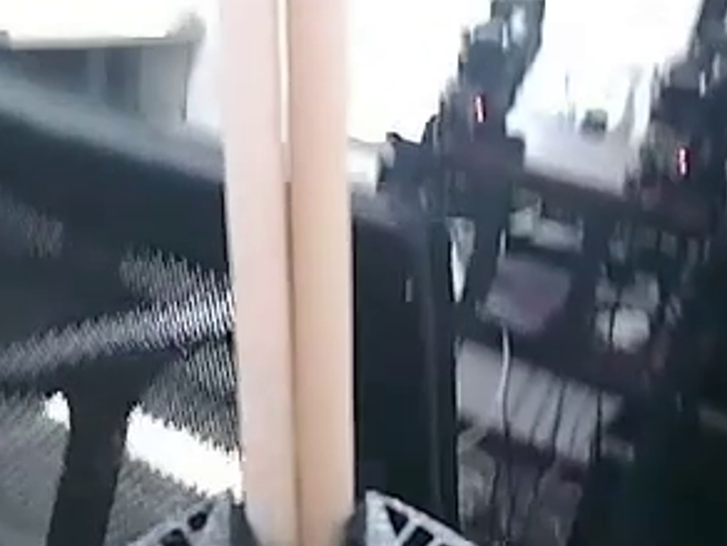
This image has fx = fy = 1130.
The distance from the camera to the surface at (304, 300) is 4.8 inches.
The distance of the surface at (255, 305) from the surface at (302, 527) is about 1.1 inches.
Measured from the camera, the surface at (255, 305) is 4.8 inches away.
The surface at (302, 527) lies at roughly 5.1 inches from the camera.
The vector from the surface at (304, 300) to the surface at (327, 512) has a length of 1.0 inches.
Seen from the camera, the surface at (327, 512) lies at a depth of 5.1 inches.
